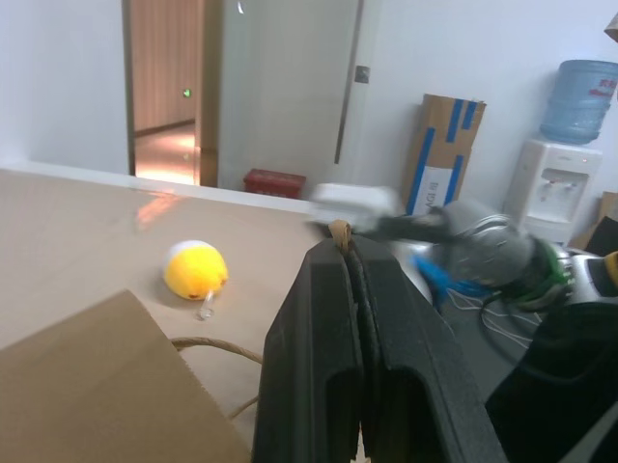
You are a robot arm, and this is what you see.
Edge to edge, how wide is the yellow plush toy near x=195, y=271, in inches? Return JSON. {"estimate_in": 2.9}
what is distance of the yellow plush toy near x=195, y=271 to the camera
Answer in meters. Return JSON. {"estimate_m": 0.409}
